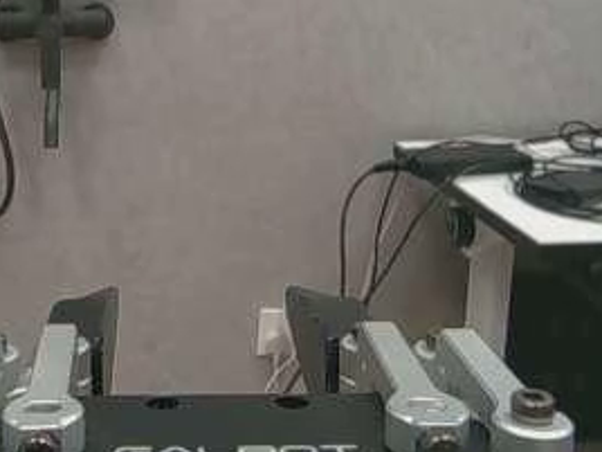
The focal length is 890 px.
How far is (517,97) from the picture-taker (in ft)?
5.204

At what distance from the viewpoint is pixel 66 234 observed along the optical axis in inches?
58.07

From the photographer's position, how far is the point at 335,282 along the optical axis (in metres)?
1.618

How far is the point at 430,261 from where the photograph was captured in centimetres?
163.8

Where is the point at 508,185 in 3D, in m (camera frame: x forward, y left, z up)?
(1.284, -0.283, 0.059)

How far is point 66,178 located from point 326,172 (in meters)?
0.445

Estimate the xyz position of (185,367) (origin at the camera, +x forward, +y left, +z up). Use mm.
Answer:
(1603, 208, -250)

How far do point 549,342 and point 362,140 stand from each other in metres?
0.433

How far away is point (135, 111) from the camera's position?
1.436 m

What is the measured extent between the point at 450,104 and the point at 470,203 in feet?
1.181

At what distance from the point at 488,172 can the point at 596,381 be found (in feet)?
1.440

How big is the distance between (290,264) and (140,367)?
323mm

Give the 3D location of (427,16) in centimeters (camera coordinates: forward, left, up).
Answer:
(150.2, -21.1, 35.1)

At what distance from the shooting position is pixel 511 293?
4.796ft

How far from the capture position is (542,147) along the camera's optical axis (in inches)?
57.76

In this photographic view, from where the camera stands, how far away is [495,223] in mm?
1183

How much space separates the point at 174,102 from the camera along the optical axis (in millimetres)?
1447
